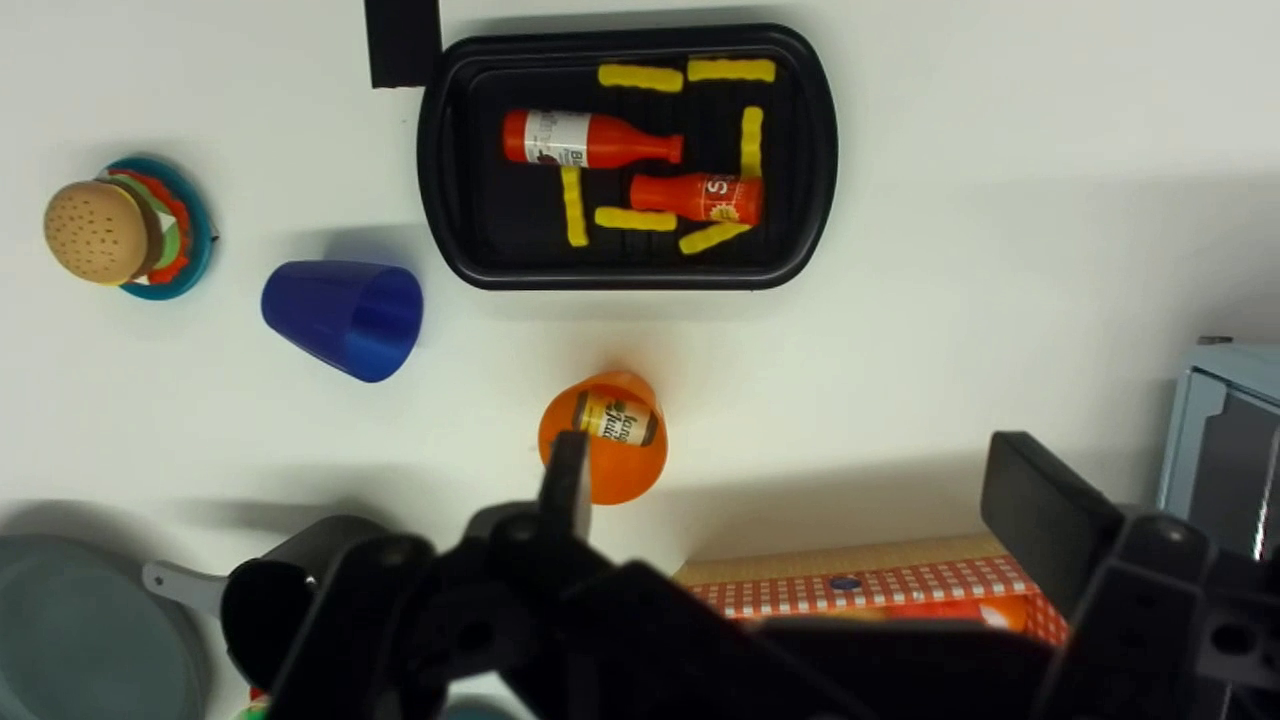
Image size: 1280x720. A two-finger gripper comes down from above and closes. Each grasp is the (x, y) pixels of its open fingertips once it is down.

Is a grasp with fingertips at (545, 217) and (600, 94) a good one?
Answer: Yes

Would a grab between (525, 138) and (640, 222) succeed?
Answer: No

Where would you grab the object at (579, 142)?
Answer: [[572, 249], [595, 107]]

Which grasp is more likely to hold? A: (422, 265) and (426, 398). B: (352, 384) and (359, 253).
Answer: B

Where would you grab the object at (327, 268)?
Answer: [[346, 379], [349, 249]]

